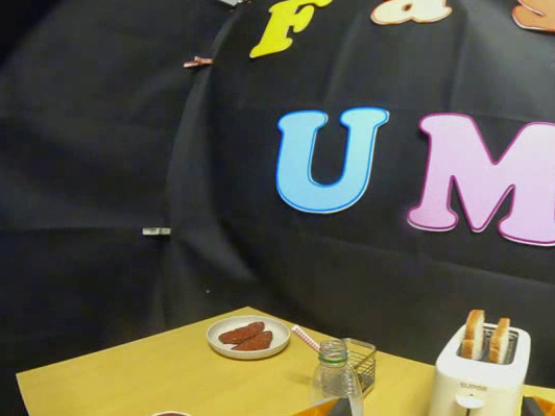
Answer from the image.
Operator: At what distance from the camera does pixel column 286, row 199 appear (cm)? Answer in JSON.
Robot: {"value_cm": 94.0}
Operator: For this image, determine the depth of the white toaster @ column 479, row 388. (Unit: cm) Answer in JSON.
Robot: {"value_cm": 30.0}
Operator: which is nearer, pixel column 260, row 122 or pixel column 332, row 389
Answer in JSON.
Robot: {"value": "pixel column 332, row 389"}
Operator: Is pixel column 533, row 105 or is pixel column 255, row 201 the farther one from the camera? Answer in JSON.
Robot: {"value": "pixel column 255, row 201"}
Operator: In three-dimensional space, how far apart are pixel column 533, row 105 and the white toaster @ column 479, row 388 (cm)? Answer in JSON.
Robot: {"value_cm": 66.1}
